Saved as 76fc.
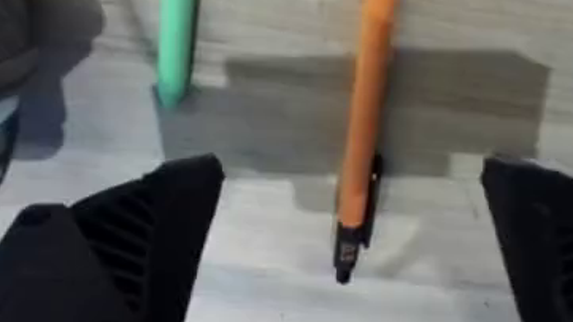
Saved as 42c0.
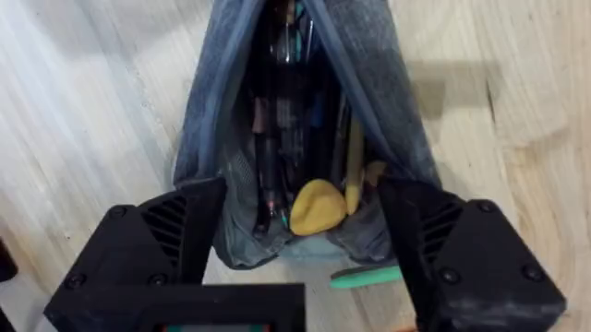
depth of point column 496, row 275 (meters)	0.107
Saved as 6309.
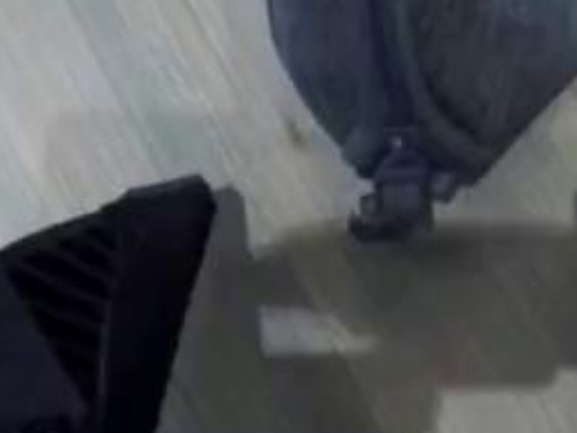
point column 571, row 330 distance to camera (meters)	0.224
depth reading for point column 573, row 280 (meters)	0.224
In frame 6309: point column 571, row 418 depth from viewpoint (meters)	0.225
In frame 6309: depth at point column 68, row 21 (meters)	0.244
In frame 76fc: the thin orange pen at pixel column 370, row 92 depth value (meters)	0.198
